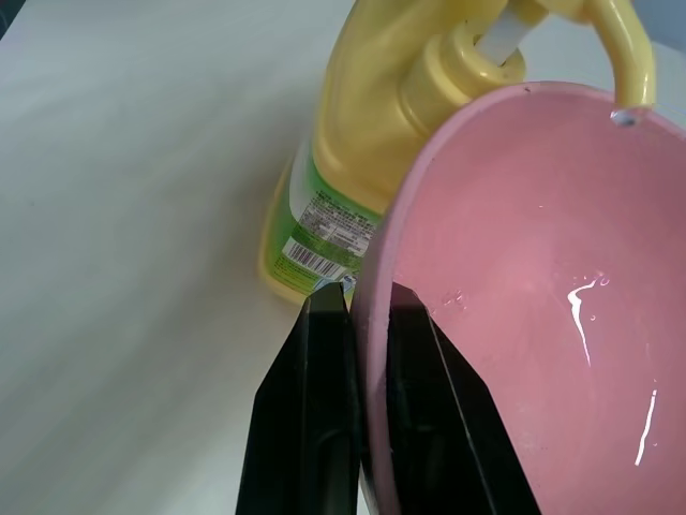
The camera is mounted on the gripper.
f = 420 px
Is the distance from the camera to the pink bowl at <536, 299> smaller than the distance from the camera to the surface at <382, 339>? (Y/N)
N
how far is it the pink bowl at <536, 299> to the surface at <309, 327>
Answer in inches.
They're about 4.2 in apart.
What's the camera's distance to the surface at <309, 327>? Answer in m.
Approximately 0.069 m.
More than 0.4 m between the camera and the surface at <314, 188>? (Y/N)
N
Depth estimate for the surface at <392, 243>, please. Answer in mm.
The surface at <392, 243> sits about 71 mm away.
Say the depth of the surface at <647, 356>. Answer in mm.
The camera is 155 mm from the surface at <647, 356>.
